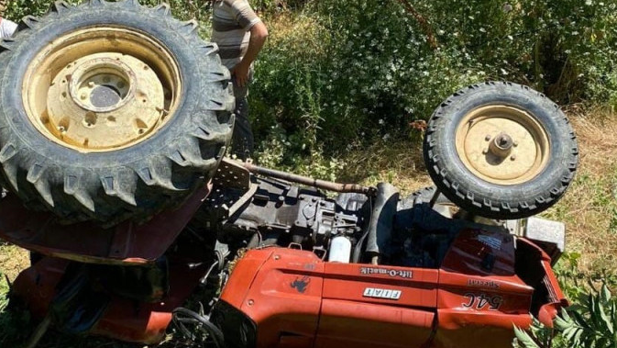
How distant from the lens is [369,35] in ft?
18.6

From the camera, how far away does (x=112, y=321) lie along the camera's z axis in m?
3.66

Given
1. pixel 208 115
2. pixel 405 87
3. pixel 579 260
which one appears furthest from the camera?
pixel 405 87

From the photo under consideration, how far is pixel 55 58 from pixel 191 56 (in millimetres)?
621

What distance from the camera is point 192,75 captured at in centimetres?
312

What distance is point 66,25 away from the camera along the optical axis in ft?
10.6

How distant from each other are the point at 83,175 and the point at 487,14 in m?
4.31

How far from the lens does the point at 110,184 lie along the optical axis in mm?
2834

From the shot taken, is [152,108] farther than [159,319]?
No

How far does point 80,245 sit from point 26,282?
954 millimetres

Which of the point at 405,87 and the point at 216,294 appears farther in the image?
the point at 405,87

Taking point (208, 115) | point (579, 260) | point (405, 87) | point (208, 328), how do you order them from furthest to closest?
point (405, 87) → point (579, 260) → point (208, 328) → point (208, 115)

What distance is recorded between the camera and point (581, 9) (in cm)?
575

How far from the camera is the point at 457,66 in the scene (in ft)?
18.6

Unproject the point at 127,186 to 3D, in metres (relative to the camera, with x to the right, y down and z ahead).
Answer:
(-0.73, 0.05, 2.86)

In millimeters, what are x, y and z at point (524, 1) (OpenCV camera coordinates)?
(1835, -1462, 6052)

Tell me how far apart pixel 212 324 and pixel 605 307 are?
6.52ft

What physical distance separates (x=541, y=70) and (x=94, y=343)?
4203 millimetres

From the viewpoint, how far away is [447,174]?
3.33 meters

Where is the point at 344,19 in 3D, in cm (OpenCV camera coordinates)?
(30, -130, 599)

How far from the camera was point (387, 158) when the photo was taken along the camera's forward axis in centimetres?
565

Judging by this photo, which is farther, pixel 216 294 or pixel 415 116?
pixel 415 116

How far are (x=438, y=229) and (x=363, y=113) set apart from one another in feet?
7.42
